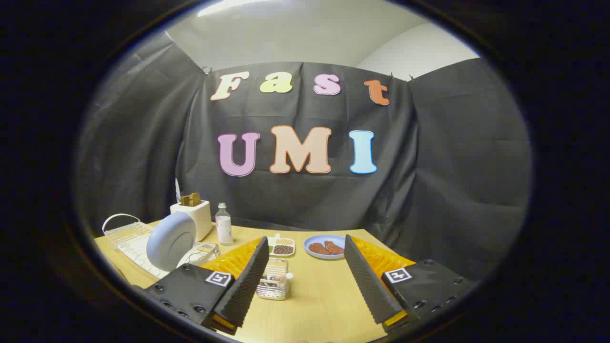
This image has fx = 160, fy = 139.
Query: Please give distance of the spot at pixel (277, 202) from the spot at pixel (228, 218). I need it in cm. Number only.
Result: 42.0
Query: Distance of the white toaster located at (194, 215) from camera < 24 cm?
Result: No
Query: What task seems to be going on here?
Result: A two-jawed gripper seems to be getting ready to handle food or kitchen items on a table.
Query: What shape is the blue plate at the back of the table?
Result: Round
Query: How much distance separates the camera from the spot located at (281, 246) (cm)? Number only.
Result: 55.5
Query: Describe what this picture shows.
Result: A fisheye view past two black and orange gripper jaws shows a light wooden table with a toaster, a bottle, a plate and other items, in front of a black curtain with colorful letters reading "Fast UMI".
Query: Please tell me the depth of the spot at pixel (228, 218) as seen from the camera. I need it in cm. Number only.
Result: 53.3
